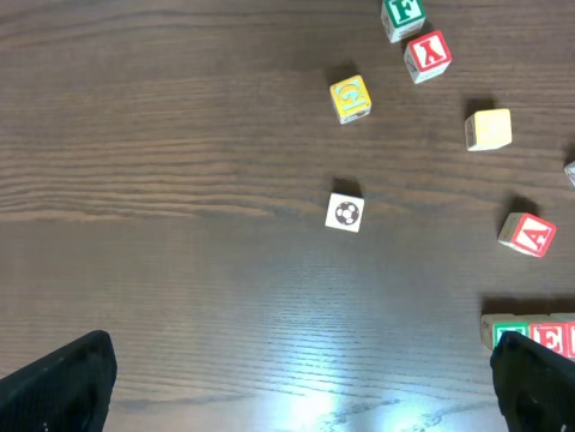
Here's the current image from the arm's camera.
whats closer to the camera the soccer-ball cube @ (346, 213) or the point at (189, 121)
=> soccer-ball cube @ (346, 213)
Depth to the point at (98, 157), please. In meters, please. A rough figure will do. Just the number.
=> 0.42
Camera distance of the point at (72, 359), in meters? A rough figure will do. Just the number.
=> 0.08
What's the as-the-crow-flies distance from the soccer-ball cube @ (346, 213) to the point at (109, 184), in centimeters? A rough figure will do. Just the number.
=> 25
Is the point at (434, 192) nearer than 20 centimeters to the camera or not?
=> no
